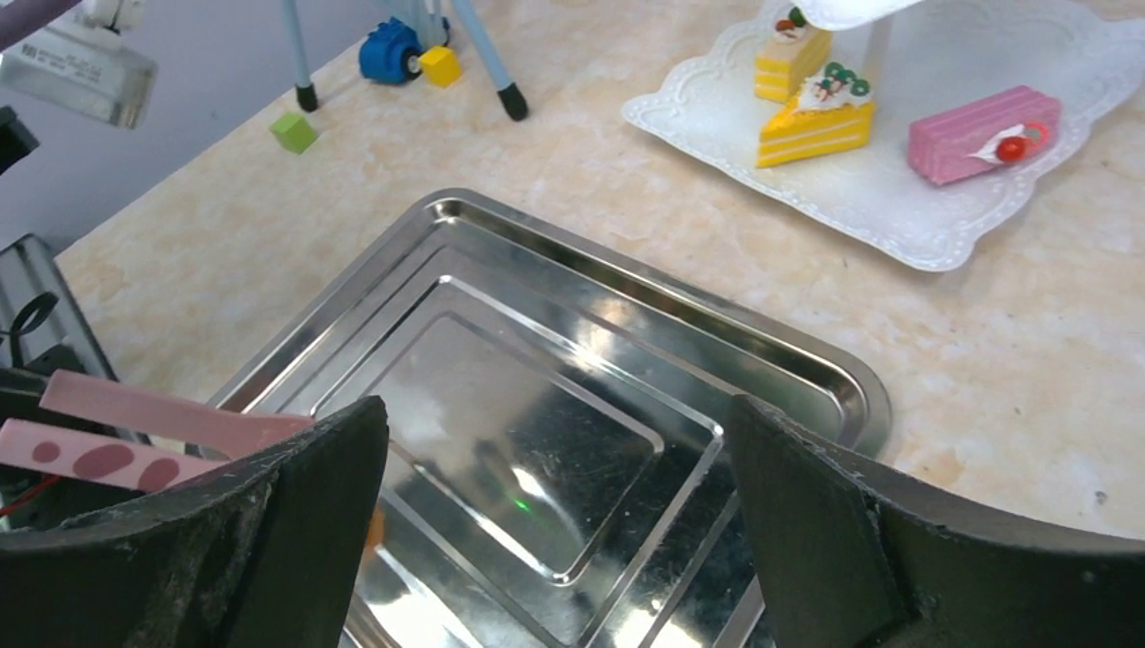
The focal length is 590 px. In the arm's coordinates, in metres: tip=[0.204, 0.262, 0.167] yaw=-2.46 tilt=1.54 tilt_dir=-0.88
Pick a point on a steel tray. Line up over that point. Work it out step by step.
Steel tray: pixel (554, 365)
Spot straight below the gripper: (642, 574)
Error right in the image ≈ -0.042 m
Error up in the image ≈ 0.119 m
Image right, in the arm's axes = (cos(yaw), sin(yaw)) = (cos(-2.46), sin(-2.46)) = (-0.777, -0.630)
Image up, in the arm's axes = (-sin(yaw), cos(yaw)) = (0.630, -0.777)
Move = error right · image right + error up · image up = -0.042 · (-0.777, -0.630) + 0.119 · (0.630, -0.777) = (0.108, -0.066) m
Target = tip + move = (0.204, 0.262) + (0.108, -0.066) = (0.312, 0.196) m
Length of the move = √(0.108² + (-0.066)²) = 0.127 m
Lined up to begin with (within 0.02 m)? 0.127 ≥ 0.02, so no
